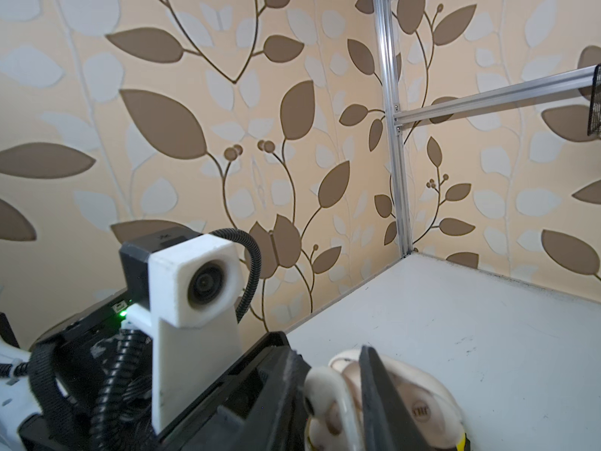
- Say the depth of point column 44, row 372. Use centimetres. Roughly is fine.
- 17 cm
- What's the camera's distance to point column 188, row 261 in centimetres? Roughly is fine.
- 11 cm
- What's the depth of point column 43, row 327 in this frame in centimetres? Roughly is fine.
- 48 cm
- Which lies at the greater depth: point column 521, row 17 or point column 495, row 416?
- point column 521, row 17
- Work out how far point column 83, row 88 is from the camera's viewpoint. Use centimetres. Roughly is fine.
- 45 cm
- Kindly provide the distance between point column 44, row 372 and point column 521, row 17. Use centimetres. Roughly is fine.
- 82 cm
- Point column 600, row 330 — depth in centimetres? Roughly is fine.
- 40 cm
